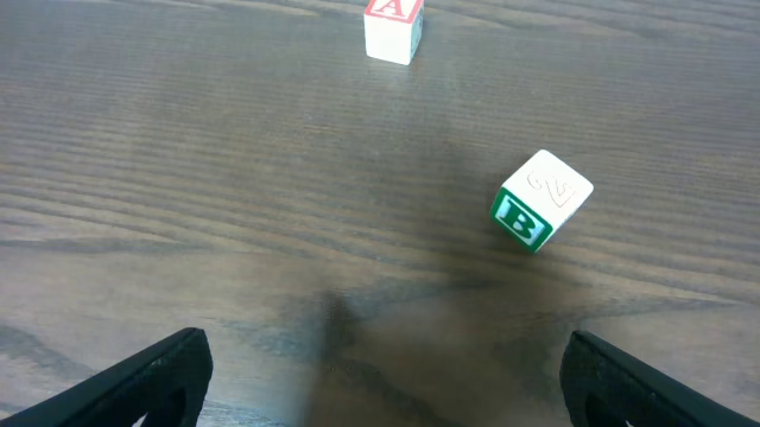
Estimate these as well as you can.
- Which direction and how far sideways to align the fingertips with the block at (542,195)?
- Right: 71 millimeters
- Advance the TCP 200 millimeters along its approach direction: would it remain short of the block at (542,195)?
- No
